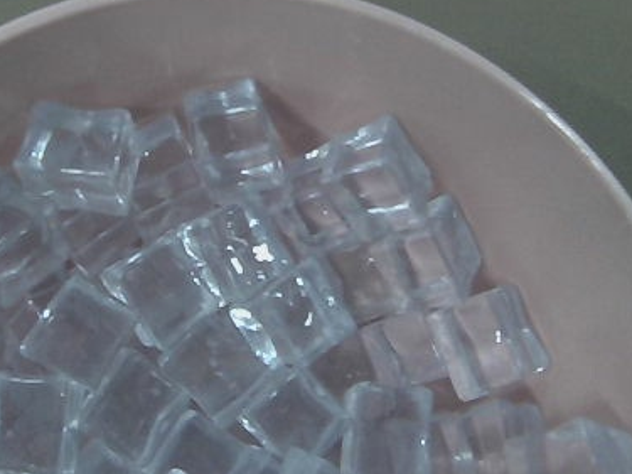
Before the grasp: does the ice located at [76, 161] fit within a 0.58 inches grip aperture? Write 1 for yes and 0 for no. 0
How far into the scene is the ice located at [76, 161], counting from the camera? about 7.1 inches
